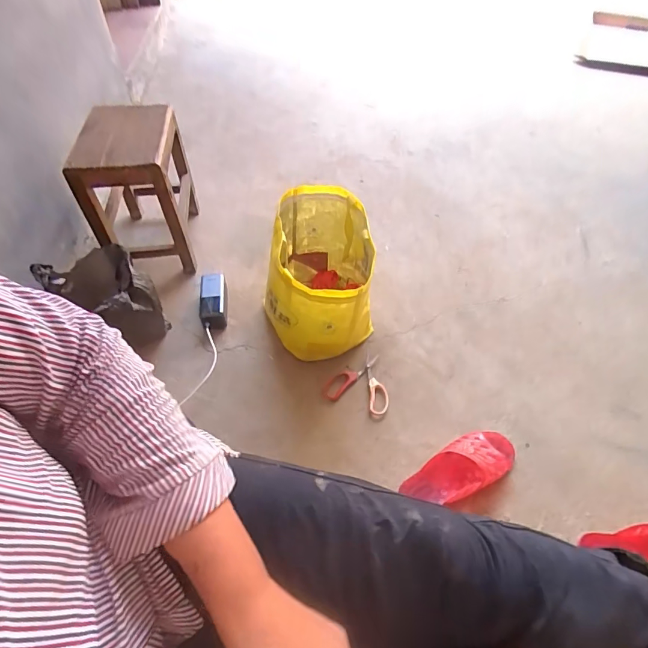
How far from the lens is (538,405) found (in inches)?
33.30

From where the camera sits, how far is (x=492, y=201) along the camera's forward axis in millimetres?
1363

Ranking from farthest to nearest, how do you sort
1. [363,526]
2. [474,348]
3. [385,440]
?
[474,348] > [385,440] > [363,526]

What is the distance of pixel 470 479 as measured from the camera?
28.92 inches

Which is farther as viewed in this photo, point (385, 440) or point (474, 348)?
point (474, 348)

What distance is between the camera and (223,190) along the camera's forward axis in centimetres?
128.1

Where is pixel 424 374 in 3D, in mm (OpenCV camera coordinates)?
(214, 108, 889)

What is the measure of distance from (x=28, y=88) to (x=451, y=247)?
3.652 ft

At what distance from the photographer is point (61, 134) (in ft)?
3.423

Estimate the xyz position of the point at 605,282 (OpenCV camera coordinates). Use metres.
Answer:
(0.702, -0.103, 1.035)

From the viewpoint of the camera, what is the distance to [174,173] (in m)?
1.166

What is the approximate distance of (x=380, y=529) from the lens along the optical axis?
38.4cm

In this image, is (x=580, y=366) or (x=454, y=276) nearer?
(x=580, y=366)

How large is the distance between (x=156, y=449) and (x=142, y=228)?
1.027 metres

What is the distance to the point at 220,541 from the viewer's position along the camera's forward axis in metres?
0.298

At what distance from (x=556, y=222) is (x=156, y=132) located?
3.490 feet

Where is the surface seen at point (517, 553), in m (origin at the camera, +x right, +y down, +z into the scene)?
(0.198, 0.235, 0.426)

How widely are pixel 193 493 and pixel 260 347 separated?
629mm

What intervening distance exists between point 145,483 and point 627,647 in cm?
54.9

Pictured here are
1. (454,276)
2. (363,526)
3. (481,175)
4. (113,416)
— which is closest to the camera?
(113,416)

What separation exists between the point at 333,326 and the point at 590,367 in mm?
560

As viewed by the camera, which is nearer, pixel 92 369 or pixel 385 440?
pixel 92 369

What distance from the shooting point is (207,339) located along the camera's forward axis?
0.919 m
